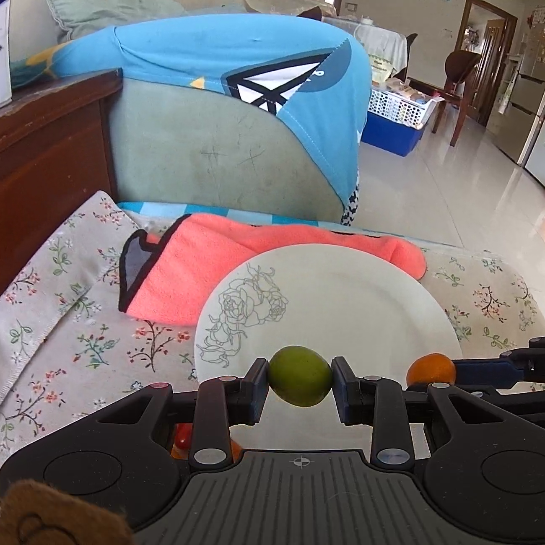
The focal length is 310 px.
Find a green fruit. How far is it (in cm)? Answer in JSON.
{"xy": [298, 375], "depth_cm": 13.6}
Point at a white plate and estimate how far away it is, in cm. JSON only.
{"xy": [333, 301], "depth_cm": 26.2}
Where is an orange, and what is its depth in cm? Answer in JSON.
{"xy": [433, 367], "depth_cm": 16.6}
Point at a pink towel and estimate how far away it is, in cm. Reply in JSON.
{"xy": [170, 277], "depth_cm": 24.0}
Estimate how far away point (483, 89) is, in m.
3.406
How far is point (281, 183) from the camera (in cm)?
35.4
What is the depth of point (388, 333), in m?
0.248
